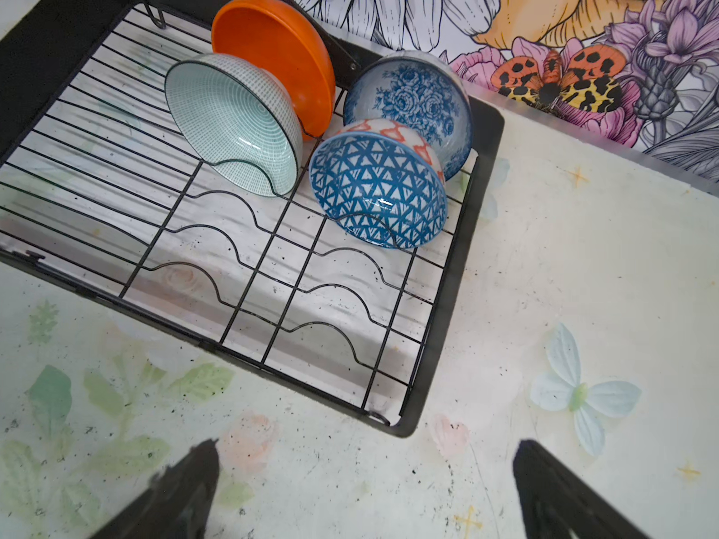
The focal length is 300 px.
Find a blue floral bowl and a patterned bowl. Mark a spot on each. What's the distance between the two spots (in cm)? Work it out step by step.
Blue floral bowl: at (410, 90), depth ≈ 28.3 cm
Patterned bowl: at (230, 107), depth ≈ 26.2 cm
Difference in the image plane ≈ 16.2 cm
Depth difference = 28.3 − 26.2 = 2.1 cm
Distance = √(difference in the image plane² + depth difference²) = √(16.2² + 2.1²) = 16.3 cm
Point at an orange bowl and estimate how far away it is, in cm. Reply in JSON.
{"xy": [260, 30], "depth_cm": 24.4}
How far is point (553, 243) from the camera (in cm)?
33.7
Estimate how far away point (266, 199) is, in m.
0.297
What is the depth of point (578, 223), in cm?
34.7
